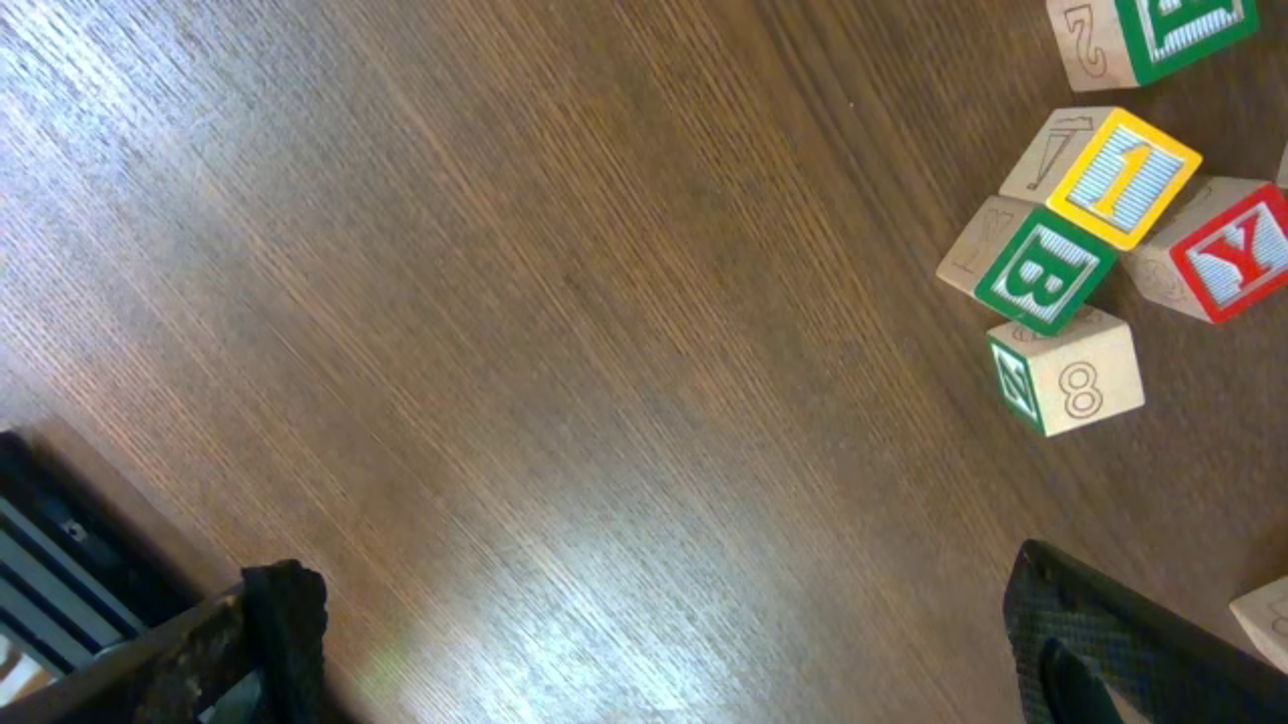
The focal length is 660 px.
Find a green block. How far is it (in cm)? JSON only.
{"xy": [1053, 264], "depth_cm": 18.8}
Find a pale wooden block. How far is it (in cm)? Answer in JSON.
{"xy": [1071, 373], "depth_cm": 19.9}
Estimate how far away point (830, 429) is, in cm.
24.3
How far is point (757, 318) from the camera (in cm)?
23.0
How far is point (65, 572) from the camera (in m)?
0.265
